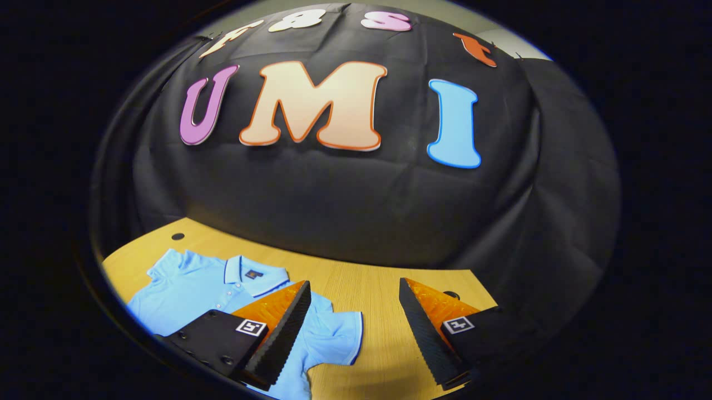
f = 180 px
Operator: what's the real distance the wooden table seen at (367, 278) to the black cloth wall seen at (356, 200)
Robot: 22.2 cm
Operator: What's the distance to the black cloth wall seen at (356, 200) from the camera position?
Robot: 42.5 cm
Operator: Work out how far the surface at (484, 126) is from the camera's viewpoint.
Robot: 36.8 cm
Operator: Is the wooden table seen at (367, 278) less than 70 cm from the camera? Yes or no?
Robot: yes
